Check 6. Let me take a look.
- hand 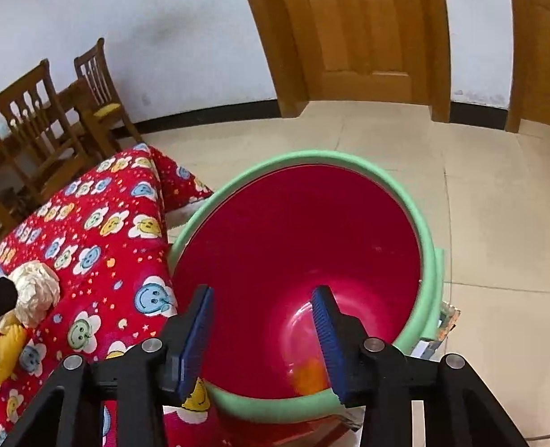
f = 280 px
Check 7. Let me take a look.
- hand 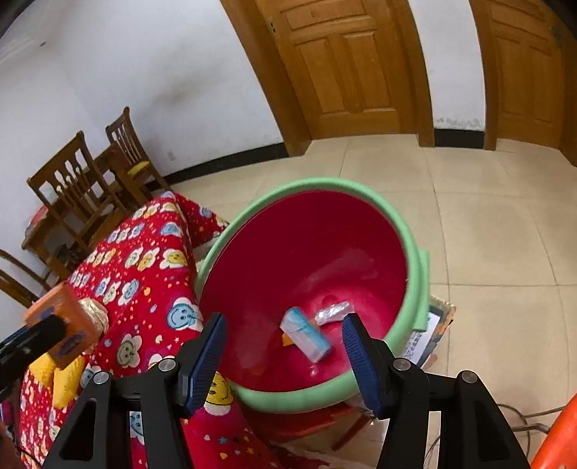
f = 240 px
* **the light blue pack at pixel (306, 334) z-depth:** 14.2 inches
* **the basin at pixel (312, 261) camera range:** 14.7 inches
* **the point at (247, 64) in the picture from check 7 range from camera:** 47.7 inches
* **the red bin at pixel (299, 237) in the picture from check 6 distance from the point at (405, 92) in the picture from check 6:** 58.1 inches
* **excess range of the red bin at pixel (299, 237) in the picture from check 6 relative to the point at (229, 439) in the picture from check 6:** 9.4 inches
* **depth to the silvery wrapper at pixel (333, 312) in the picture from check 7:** 15.7 inches
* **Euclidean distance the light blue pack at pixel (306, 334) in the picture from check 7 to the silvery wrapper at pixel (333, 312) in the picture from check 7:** 2.6 inches
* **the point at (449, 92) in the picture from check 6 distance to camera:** 42.2 inches
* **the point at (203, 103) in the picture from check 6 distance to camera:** 69.2 inches
